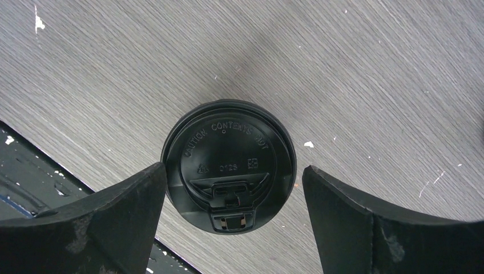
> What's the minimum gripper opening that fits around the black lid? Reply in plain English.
I'd say 8 cm.
